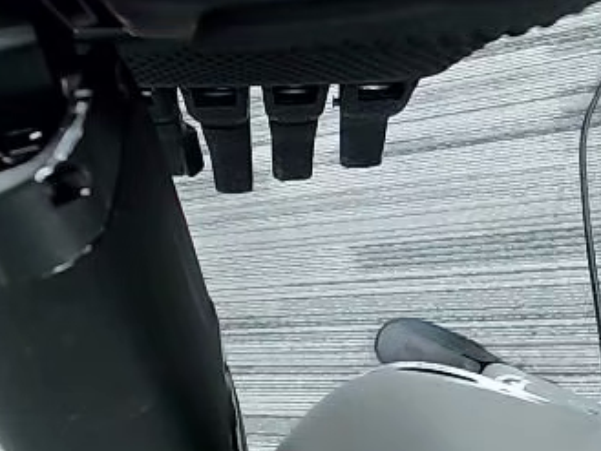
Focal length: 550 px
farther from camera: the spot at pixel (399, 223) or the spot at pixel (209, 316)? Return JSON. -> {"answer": "spot at pixel (399, 223)"}
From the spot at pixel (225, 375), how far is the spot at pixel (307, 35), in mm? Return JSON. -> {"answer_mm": 50}
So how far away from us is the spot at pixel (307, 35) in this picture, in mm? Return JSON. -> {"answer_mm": 65}
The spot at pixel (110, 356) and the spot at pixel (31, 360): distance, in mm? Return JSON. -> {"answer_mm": 9}
